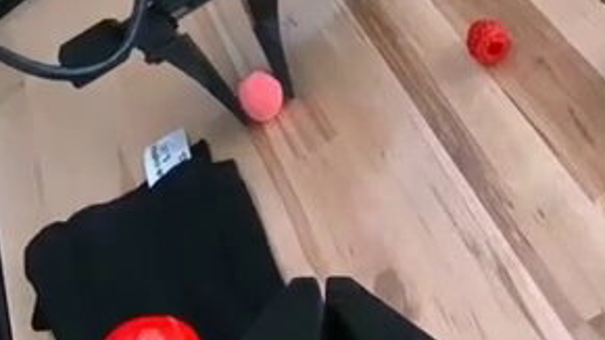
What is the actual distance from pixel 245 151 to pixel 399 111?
0.340 feet

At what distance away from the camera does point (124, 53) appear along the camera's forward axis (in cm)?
34.2

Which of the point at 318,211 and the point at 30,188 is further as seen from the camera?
the point at 30,188

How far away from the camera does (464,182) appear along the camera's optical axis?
0.372 meters

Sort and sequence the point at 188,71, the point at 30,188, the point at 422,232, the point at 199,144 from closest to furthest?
1. the point at 422,232
2. the point at 188,71
3. the point at 199,144
4. the point at 30,188

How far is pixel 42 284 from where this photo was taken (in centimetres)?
42.5

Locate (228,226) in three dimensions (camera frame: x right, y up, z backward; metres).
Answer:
(-0.046, -0.035, -0.413)

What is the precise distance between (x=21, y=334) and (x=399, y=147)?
0.284 metres

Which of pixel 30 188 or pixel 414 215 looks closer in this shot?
pixel 414 215

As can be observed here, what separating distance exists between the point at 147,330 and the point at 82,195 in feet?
0.553

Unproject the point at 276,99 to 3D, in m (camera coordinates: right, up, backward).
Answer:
(-0.017, 0.045, -0.434)

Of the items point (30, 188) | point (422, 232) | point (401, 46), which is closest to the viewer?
point (422, 232)

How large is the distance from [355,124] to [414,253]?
0.304 feet

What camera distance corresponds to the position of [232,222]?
1.355ft

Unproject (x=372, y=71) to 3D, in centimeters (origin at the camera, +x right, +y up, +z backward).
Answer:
(4.3, 6.1, -42.9)

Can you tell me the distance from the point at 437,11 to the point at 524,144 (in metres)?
0.111

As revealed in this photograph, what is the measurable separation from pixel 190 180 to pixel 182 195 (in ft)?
0.036

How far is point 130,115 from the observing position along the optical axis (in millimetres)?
503

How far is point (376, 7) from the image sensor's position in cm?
45.0

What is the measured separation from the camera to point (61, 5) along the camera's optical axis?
23.70 inches

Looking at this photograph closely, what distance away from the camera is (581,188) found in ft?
1.132

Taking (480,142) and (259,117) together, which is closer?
(480,142)

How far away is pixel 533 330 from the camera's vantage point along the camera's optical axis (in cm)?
32.5
